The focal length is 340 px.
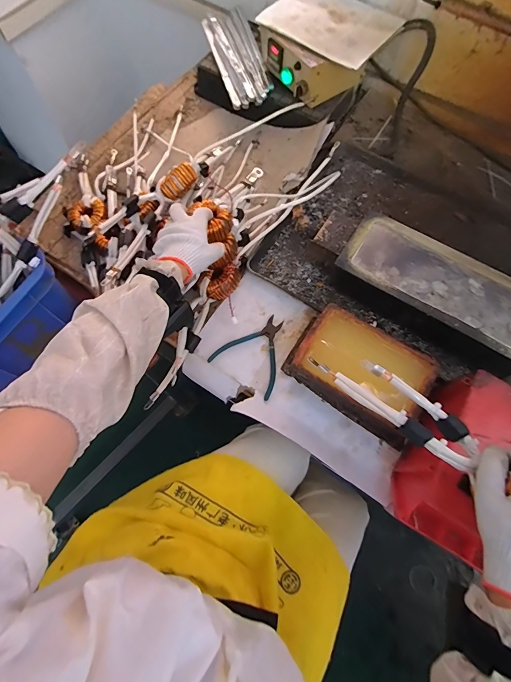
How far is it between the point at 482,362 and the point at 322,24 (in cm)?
76.2

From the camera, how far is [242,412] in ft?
1.799

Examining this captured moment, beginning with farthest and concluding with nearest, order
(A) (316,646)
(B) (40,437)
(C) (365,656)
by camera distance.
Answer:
(C) (365,656) → (A) (316,646) → (B) (40,437)

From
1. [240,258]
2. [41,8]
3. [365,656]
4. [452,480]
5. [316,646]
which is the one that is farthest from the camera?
[365,656]

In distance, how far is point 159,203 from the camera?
2.140ft

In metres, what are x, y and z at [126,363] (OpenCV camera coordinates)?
(-0.141, 0.025, 0.374)

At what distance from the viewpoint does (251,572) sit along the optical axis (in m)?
0.501

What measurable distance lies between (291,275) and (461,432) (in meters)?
0.393

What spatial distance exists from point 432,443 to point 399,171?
63.2cm

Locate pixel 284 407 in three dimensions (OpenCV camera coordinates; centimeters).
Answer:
(4.8, 11.2, 57.1)

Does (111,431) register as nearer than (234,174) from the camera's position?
No

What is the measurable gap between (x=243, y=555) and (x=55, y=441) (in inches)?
13.85

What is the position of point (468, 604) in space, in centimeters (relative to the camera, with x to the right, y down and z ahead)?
(21.1, 26.1, 33.9)

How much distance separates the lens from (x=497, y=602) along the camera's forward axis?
0.308m

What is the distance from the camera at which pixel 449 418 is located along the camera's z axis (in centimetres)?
40.2

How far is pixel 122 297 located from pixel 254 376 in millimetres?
285

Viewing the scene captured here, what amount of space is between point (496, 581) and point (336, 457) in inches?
9.90

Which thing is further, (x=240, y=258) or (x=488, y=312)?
(x=240, y=258)

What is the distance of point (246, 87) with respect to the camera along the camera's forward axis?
2.504ft

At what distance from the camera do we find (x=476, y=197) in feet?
2.410

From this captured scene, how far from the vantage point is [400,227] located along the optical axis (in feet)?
1.991

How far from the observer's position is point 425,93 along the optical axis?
2.702ft
